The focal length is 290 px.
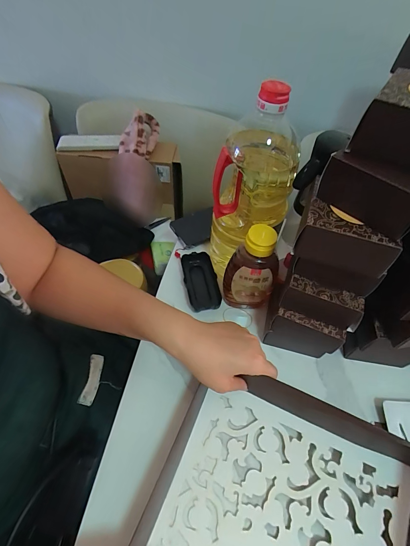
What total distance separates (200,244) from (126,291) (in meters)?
0.227

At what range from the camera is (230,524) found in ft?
1.030

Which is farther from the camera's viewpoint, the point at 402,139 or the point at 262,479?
the point at 262,479

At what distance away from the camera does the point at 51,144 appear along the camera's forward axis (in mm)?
739

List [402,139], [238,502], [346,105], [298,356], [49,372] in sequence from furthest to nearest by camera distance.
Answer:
[346,105]
[298,356]
[49,372]
[238,502]
[402,139]

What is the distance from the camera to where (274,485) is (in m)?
0.335

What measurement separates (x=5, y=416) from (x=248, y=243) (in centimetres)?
32.6

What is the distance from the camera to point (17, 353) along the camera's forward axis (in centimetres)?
31.5

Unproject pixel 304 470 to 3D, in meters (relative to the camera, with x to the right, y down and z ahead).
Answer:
(0.117, 0.232, 0.341)

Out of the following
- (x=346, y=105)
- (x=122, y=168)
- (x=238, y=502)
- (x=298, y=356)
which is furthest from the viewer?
(x=122, y=168)

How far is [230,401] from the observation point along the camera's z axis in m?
0.387

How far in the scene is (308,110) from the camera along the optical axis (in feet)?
1.641

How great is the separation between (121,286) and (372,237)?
272mm

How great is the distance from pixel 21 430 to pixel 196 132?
29.56 inches

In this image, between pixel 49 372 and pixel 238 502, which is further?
pixel 49 372

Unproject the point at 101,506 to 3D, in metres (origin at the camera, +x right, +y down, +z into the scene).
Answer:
(-0.115, 0.259, 0.321)

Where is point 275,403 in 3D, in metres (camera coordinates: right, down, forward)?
(0.092, 0.172, 0.380)

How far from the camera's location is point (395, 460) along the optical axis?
1.093 feet

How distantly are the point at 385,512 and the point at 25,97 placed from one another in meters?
1.016

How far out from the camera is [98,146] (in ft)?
2.051

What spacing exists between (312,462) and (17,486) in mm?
327

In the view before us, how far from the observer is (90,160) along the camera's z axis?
635 mm

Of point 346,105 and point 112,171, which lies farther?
point 112,171
